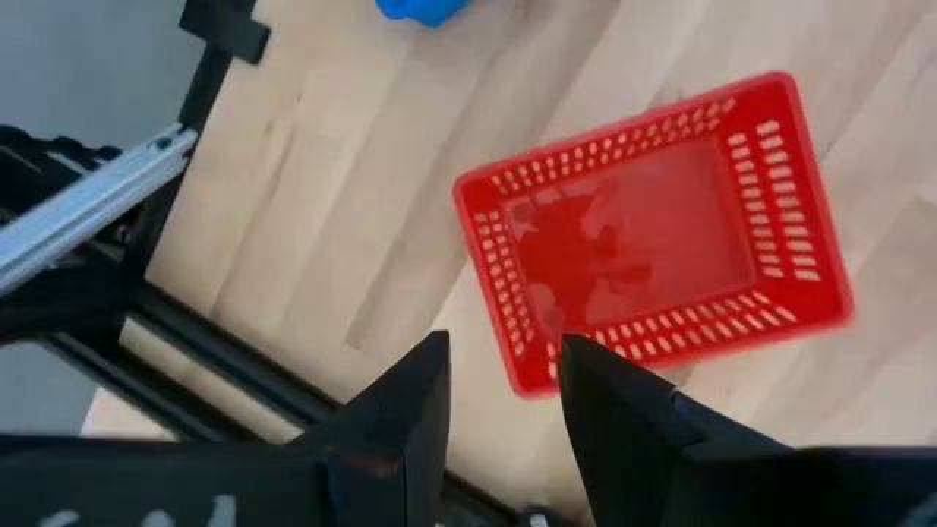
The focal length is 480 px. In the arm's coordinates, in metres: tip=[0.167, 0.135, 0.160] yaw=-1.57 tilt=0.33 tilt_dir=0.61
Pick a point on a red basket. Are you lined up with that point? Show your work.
Red basket: at (649, 227)
Where the gripper would land: (543, 273)
Error right in the image: about 0.059 m
Error up in the image: about 0.028 m
Image right, in the arm's axes = (cos(yaw), sin(yaw)) = (cos(-1.57), sin(-1.57)) = (0.001, -1.000)
Image up, in the arm's axes = (-sin(yaw), cos(yaw)) = (1.000, 0.001)
Move = error right * image right + error up * image up = 0.059 * (0.001, -1.000) + 0.028 * (1.000, 0.001) = (0.028, -0.059) m
New position = tip + move = (0.167, 0.135) + (0.028, -0.059) = (0.195, 0.076) m
Distance to move = sqrt(0.028^2 + (-0.059)^2) = 0.065 m
Lined up (within 0.02 m)? 0.065 >= 0.02, so no
